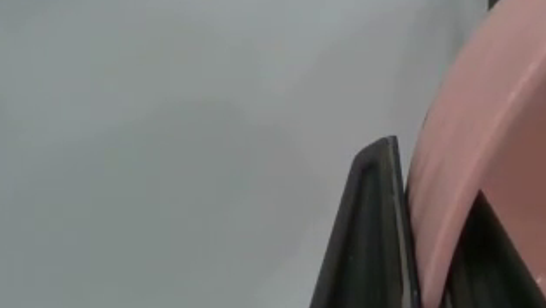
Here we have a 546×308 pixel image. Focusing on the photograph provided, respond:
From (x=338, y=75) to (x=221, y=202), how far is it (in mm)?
77

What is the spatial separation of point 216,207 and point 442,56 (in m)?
0.13

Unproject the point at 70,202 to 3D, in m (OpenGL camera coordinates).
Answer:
(-0.075, -0.019, -0.229)

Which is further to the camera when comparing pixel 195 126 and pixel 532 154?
pixel 195 126

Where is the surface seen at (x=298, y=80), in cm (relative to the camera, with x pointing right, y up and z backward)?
(1.1, 3.1, -24.8)

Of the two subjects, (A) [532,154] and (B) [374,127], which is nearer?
(A) [532,154]

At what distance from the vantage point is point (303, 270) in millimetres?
317

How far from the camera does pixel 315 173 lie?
0.926ft

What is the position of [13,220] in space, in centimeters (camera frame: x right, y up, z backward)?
(-9.3, -2.5, -22.3)

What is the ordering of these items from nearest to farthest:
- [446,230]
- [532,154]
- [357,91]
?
[446,230] → [532,154] → [357,91]

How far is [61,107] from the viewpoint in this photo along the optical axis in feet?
0.69

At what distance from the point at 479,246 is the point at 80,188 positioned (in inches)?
6.96

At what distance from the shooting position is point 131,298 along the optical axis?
26.8cm

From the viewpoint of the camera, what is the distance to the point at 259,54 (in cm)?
23.3

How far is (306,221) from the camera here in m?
0.30

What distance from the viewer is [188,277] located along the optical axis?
278mm

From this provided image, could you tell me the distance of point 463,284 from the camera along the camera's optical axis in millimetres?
79

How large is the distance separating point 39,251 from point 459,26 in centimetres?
21.1

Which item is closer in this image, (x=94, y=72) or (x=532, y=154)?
(x=532, y=154)

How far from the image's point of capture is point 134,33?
0.21 metres

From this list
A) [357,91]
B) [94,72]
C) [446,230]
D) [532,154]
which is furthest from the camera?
[357,91]

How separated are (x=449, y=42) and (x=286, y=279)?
152 mm
